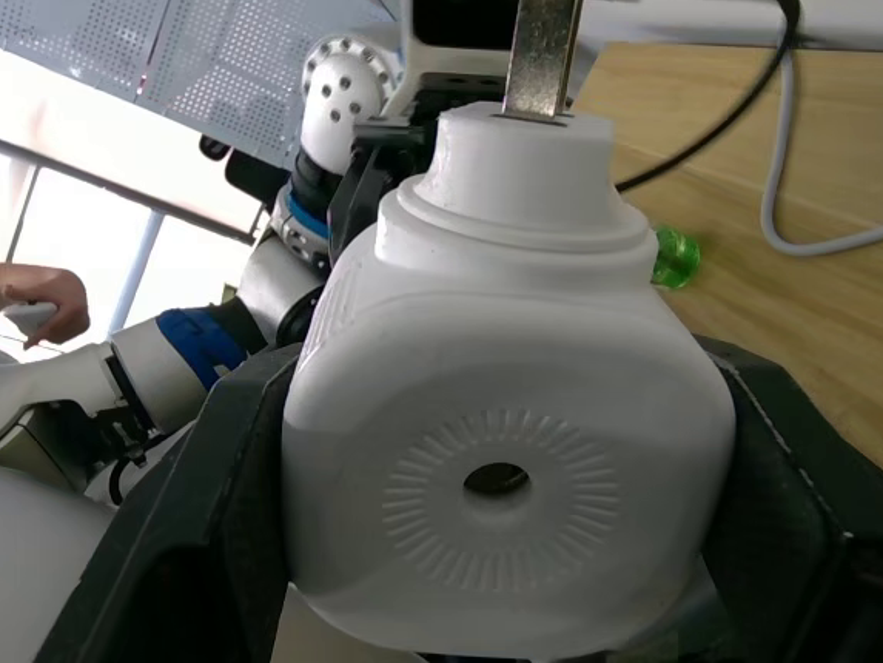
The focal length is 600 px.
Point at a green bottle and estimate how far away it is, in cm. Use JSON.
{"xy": [680, 255], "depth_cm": 44.6}
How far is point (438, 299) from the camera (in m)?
0.068
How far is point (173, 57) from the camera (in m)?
1.197
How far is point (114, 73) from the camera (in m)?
1.179
